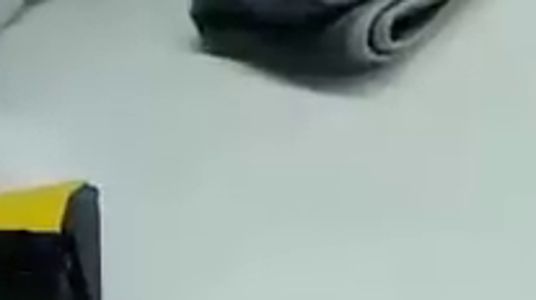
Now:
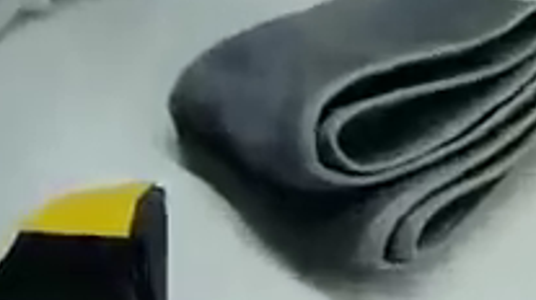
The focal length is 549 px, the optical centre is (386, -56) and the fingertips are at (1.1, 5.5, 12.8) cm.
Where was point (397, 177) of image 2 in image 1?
out of view
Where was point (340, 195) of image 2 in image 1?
[329, 12]
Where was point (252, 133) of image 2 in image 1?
out of view
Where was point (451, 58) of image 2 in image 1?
out of view
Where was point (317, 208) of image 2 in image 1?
[313, 25]
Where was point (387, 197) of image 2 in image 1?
[362, 9]
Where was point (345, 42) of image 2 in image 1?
out of view
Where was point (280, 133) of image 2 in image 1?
out of view
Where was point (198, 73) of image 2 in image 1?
out of view
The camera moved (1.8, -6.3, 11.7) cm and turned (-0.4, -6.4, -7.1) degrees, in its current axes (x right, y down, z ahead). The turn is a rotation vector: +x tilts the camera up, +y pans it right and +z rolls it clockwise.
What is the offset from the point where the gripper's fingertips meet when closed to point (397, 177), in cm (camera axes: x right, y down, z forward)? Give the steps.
Match in image 1: out of view, so can't triangulate
Depth by eye ~ 20.1 cm
Right of the camera ~ 0.4 cm
Down from the camera ~ 9.1 cm
From the fingertips = (right, down, depth) - fingertips = (0.4, 9.1, 20.1) - (1.1, 5.5, 12.8) = (-0.7, 3.6, 7.3) cm
Between the fingers? no
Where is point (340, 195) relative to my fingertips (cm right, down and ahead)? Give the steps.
Match in image 1: (329, 12)
Lens distortion: too large to triangulate
Depth by eye ~ 19.4 cm
Right of the camera ~ -1.8 cm
Down from the camera ~ 9.6 cm
From the fingertips = (right, down, depth) - fingertips = (-1.8, 9.6, 19.4) - (1.1, 5.5, 12.8) = (-2.9, 4.1, 6.6) cm
Between the fingers? no
